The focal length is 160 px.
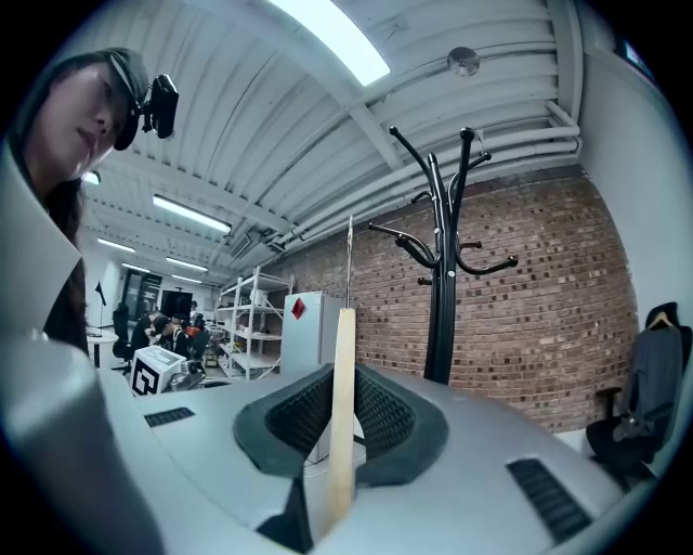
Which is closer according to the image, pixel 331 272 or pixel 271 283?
pixel 331 272

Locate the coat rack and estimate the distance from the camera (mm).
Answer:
(444, 282), 284 mm

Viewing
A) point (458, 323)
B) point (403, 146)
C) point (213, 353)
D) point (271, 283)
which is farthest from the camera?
point (213, 353)

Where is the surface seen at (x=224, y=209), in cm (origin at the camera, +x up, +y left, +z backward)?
(107.8, 191.2, -209.2)

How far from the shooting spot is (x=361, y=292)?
1.724 metres

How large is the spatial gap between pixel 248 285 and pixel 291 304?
1.456 metres

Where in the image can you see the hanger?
[343, 412]

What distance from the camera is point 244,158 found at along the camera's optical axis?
4.473ft

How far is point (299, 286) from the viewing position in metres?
2.455

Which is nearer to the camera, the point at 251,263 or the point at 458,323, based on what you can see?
the point at 458,323

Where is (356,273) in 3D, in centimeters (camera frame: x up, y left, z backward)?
(5.7, -10.5, -181.3)

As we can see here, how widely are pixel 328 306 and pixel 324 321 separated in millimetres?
131

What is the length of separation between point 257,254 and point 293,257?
39.06 inches

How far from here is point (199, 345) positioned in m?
1.616

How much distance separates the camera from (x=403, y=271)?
58.81 inches

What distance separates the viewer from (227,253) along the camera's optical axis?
326.2 cm

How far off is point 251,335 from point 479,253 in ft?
8.543

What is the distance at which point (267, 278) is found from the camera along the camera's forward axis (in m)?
2.202

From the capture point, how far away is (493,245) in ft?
3.423
